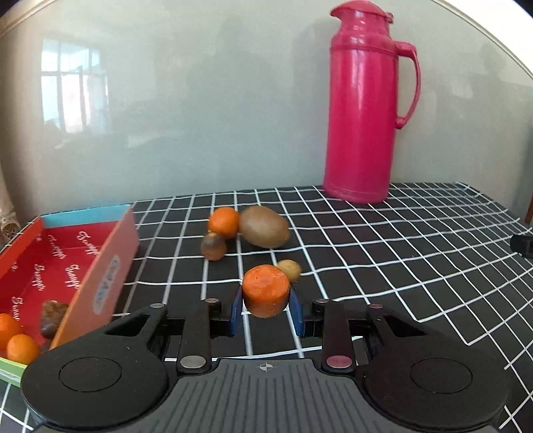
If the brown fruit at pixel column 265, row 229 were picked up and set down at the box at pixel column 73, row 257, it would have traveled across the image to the left.
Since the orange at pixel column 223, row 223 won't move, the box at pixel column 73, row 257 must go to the right in the image to meet it.
